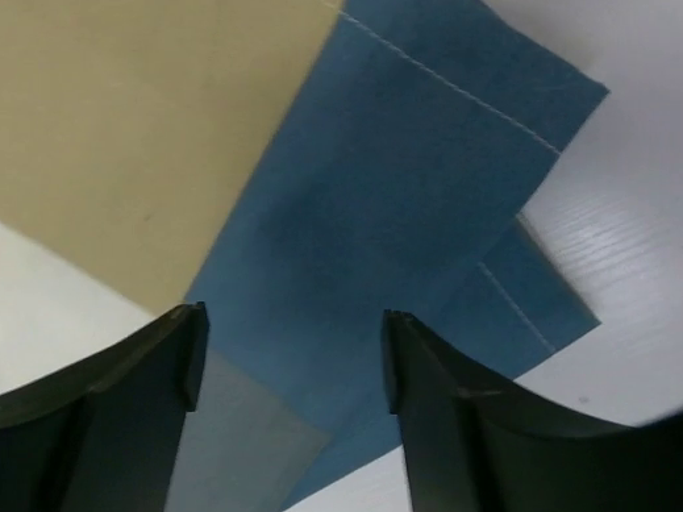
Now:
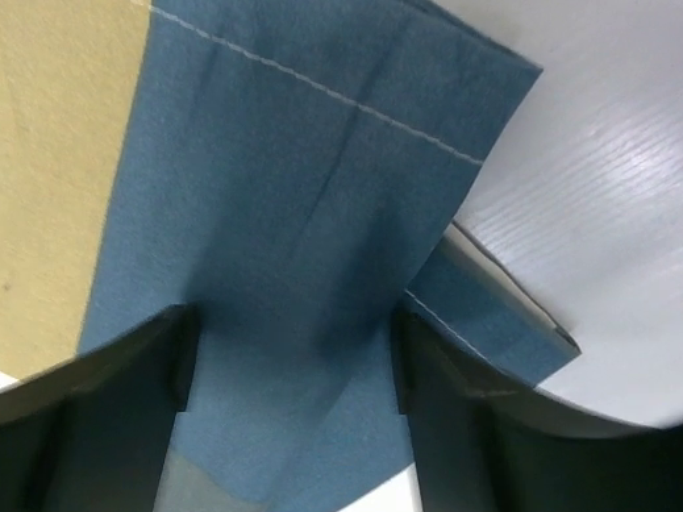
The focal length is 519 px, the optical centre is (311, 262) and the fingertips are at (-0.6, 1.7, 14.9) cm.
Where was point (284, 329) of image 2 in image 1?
[384, 275]
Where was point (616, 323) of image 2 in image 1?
[626, 305]
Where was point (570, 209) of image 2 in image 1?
[602, 216]
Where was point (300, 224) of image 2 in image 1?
[414, 188]
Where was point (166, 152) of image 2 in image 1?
[320, 118]
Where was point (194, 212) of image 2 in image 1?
[328, 170]
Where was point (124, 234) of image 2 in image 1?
[266, 182]
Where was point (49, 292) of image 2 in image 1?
[184, 226]
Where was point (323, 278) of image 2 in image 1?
[423, 236]
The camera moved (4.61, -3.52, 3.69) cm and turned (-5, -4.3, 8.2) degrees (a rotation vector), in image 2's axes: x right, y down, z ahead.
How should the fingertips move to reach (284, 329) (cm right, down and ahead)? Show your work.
Same point in image 1: (384, 275)
Lens distortion: small
Corrected for the turn = (384, 275) rotated by (5, 4.3, -8.2) degrees = (422, 216)
Disparity in x = 422 - 284 = 138 px
Pixels from centre = 422 - 311 = 111 px
Depth = (focal length * move right - pixels from centre * move ahead) / disparity = (519 * 4.61 - 111 * 3.69) / 138 = (2392.59 - 409.59) / 138 = 1983 / 138 = 14.4 cm
Right of the camera = (x - centre x) * depth / focal length = (284 - 311) * 14.4 / 519 = -0.7 cm
Down from the camera = (y - centre y) * depth / focal length = (329 - 262) * 14.4 / 519 = 1.9 cm
From the fingertips = (right, down, depth) - fingertips = (-0.7, 1.9, 14.4) - (-0.6, 1.7, 14.9) = (-0.1, 0.2, -0.5) cm
Would the fingertips close on that exact spot? yes
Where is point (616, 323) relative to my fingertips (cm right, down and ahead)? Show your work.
Same point in image 1: (626, 305)
Lens distortion: small
Corrected for the turn = (626, 305) rotated by (5, 4.3, -8.2) degrees = (682, 210)
Disparity in y = 210 - 323 = -113 px
Pixels from centre = 210 - 262 = -52 px
Depth = (focal length * move down - pixels from centre * move ahead) / disparity = (519 * (-3.52) - (-52) * 3.69) / (-113) = (-1826.88 - (-191.88)) / (-113) = -1635 / (-113) = 14.5 cm
Right of the camera = (x - centre x) * depth / focal length = (616 - 311) * 14.5 / 519 = 8.5 cm
Down from the camera = (y - centre y) * depth / focal length = (323 - 262) * 14.5 / 519 = 1.7 cm
From the fingertips = (right, down, depth) - fingertips = (8.5, 1.7, 14.5) - (-0.6, 1.7, 14.9) = (9.1, 0.0, -0.4) cm
Would the fingertips close on that exact spot? no
